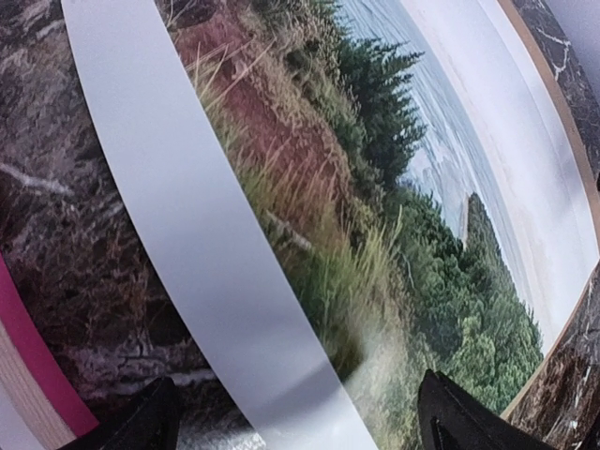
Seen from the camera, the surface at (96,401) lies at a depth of 8.6 centimeters.
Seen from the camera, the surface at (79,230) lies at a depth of 9.1 centimeters.
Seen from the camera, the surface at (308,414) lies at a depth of 10.6 centimeters.
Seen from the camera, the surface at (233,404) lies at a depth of 10.1 centimeters.
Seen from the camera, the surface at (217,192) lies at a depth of 10.3 centimeters.
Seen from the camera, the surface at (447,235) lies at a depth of 13.4 centimeters.
